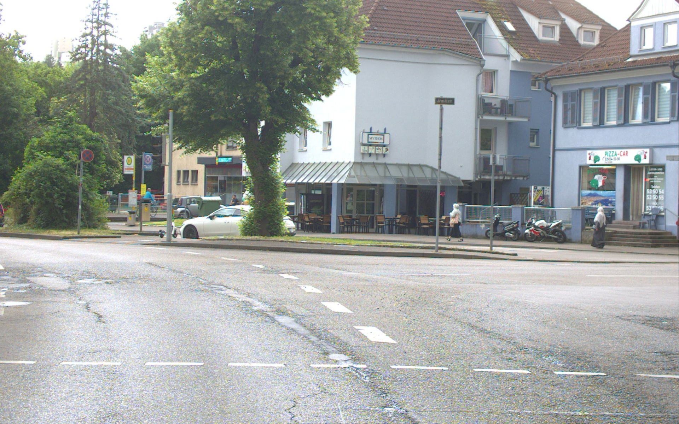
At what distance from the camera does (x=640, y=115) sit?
50407 mm

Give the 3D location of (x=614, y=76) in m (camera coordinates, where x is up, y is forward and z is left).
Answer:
(5.54, 51.53, -11.79)

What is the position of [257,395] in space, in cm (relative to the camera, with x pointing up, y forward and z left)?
(-140, 909, 60)

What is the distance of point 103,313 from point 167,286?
4.30 m

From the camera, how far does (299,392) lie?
9.18m

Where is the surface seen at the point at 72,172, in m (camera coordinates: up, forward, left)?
(1.24, 43.41, 9.49)

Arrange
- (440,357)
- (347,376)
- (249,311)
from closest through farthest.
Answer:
1. (347,376)
2. (440,357)
3. (249,311)

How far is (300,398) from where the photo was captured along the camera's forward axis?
890cm

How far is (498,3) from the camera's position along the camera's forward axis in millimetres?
62731

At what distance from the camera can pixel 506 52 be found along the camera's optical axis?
202ft

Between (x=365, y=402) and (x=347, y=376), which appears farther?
(x=347, y=376)

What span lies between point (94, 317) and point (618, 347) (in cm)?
603

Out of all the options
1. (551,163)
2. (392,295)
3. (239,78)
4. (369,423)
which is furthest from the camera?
(551,163)

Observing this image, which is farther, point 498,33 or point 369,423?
point 498,33

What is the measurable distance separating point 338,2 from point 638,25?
23.8m

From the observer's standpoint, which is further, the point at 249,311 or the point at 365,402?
the point at 249,311

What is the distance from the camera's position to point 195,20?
3804 centimetres

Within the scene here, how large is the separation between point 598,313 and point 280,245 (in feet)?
58.7

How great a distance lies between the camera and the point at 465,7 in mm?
61477

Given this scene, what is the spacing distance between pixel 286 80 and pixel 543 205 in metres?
19.4

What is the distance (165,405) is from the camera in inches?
335

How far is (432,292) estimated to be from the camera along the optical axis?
767 inches

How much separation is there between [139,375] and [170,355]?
4.10ft
